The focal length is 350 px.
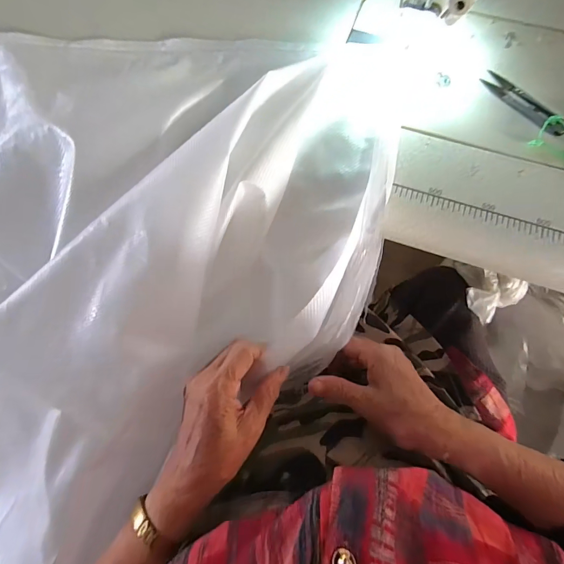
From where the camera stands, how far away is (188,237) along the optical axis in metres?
0.306

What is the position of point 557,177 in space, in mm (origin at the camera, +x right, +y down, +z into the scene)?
(262, -100, 307)

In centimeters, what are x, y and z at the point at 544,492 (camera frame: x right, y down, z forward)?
(19.3, 15.3, 25.7)

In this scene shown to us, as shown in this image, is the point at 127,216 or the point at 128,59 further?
the point at 128,59

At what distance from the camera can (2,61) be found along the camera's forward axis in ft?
1.254

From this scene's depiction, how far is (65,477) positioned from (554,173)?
0.507 metres

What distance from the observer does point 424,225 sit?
32.0 centimetres

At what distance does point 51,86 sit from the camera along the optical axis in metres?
0.357

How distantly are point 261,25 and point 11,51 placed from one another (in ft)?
1.483

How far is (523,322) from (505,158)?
0.604 m

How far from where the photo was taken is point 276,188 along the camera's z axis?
324 millimetres

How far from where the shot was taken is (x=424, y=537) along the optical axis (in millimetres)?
229

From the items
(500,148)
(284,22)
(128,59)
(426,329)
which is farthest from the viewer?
(284,22)

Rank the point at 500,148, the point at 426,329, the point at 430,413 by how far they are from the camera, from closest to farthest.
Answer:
the point at 430,413, the point at 500,148, the point at 426,329

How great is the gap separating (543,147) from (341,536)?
1.196ft

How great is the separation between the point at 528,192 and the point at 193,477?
0.376m

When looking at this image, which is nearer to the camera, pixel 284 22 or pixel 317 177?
pixel 317 177

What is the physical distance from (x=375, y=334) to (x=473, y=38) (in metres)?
0.363

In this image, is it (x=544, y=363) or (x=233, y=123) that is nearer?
(x=233, y=123)

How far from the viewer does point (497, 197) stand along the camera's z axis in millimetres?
309

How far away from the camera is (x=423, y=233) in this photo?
12.77 inches

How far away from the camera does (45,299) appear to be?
316 mm

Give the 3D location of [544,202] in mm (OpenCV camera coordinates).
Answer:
(245, -74, 305)
